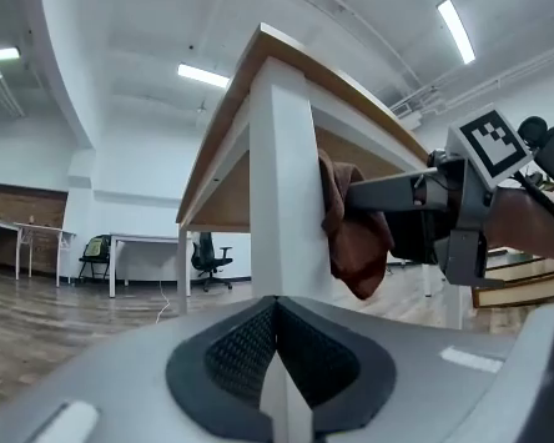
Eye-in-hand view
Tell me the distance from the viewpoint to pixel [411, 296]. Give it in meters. Roughly 1.496 m.
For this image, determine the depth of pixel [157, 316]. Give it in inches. I'd estimate 52.3 in.
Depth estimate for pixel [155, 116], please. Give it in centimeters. The camera is 284.7 cm from pixel [155, 116].
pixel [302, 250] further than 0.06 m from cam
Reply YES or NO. YES.
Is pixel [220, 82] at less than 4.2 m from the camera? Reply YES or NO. YES.
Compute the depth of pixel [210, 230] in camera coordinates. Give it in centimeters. Close to 120.6 cm.
